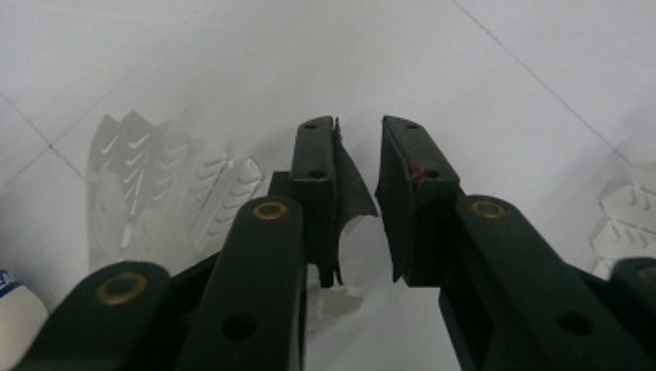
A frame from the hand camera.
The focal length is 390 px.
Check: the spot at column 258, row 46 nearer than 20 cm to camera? Yes
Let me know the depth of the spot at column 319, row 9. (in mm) Around 124 mm.
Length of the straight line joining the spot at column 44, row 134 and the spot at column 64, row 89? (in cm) Roughly 1.5 cm in a straight line.
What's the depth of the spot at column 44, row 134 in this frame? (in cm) Approximately 11.9 cm.
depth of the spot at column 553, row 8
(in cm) Approximately 12.5 cm.
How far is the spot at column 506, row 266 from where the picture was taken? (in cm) Estimated at 6.2 cm.
